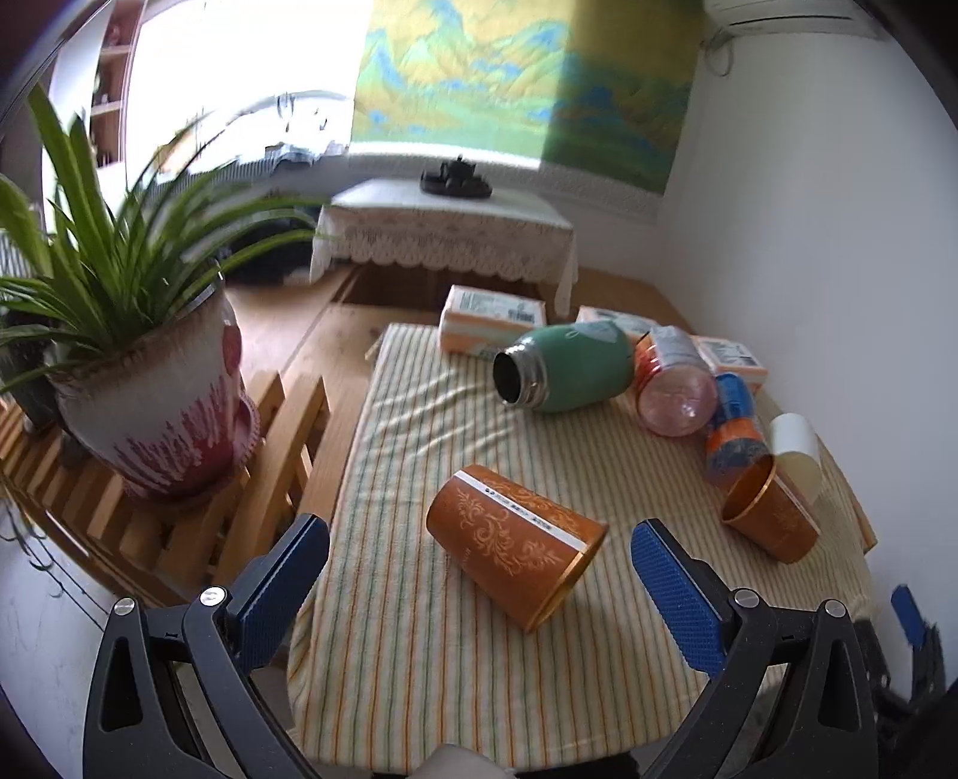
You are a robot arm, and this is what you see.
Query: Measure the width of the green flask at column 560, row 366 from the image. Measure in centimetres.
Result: About 7.3 centimetres, judging by the image.
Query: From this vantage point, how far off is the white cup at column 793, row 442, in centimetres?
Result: Its depth is about 26.4 centimetres.
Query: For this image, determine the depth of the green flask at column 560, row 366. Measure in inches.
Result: I'd estimate 11.6 inches.
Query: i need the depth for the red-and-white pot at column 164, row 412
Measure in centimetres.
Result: 15.6 centimetres, roughly.
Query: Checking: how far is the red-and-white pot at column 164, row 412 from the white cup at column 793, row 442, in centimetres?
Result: About 50.4 centimetres.
